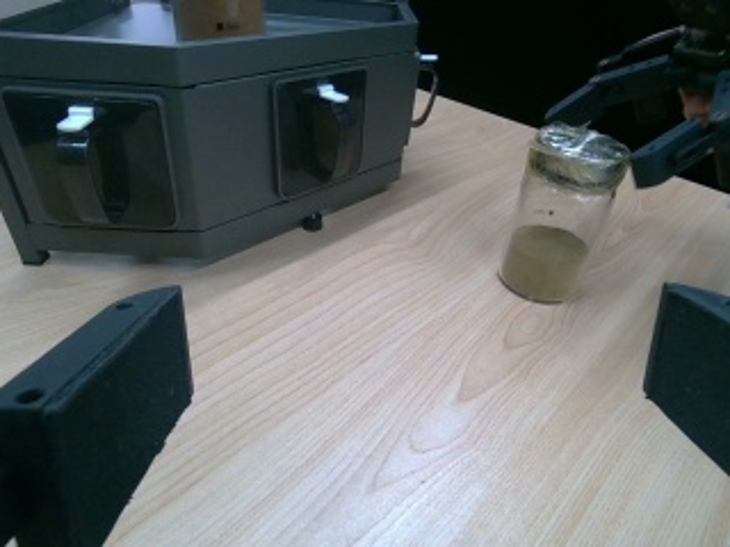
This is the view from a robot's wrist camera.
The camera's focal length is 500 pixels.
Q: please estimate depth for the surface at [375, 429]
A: 28.7 centimeters.
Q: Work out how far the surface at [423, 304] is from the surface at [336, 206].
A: 17.0 centimeters.
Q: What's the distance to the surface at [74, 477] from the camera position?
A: 6.6 centimeters.
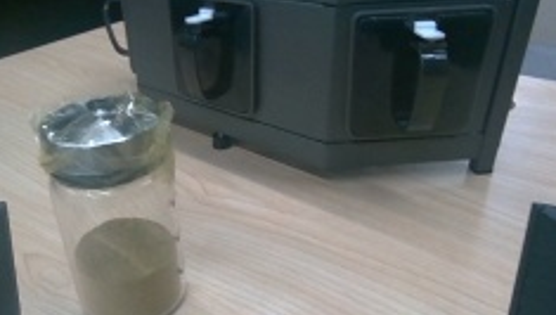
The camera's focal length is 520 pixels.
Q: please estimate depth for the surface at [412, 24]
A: 33.5 centimeters.
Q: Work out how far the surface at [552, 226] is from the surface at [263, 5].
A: 30.5 centimeters.
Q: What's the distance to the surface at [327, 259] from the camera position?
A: 32.9 centimeters.
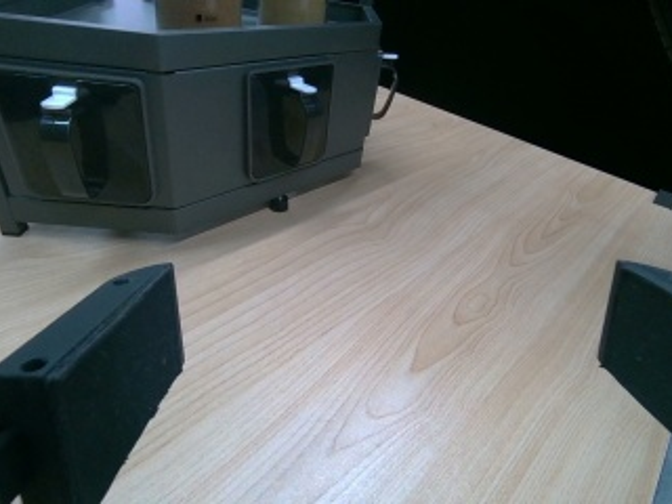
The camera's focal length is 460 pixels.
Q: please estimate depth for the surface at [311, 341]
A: 32.2 centimeters.
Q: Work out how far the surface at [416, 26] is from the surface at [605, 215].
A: 74.1 centimeters.
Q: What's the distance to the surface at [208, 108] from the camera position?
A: 35.4 centimeters.
